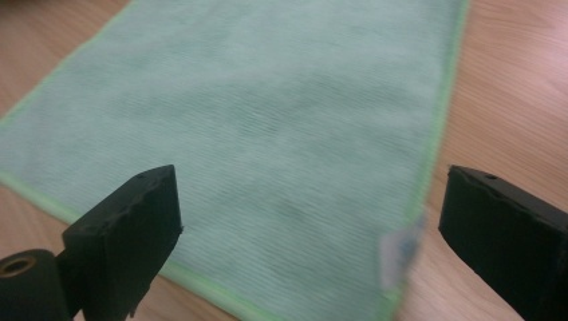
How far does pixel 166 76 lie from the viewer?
196 mm

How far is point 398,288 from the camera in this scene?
0.123 meters

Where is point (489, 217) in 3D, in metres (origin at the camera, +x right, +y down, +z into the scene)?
(0.051, 0.014, 0.072)

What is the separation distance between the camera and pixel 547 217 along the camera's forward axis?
6.1 centimetres

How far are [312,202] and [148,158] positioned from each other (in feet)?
0.314

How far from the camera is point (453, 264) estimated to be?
0.126 metres

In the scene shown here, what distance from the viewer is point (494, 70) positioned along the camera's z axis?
0.582 feet

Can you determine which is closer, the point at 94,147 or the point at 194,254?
the point at 194,254

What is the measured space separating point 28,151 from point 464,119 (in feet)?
0.835

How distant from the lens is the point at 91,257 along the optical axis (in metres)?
0.055

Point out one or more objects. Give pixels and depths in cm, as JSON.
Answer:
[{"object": "small white label", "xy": [394, 252], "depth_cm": 13.0}]

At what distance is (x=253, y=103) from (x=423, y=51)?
0.117 meters

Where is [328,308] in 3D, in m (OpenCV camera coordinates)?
(0.019, 0.062, 0.121)

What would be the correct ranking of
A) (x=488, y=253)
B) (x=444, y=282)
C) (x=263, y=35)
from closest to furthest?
(x=488, y=253), (x=444, y=282), (x=263, y=35)

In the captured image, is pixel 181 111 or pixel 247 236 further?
pixel 181 111

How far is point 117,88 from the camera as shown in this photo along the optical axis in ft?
0.636

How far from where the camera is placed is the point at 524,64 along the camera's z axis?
177 millimetres

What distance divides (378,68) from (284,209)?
4.32 inches
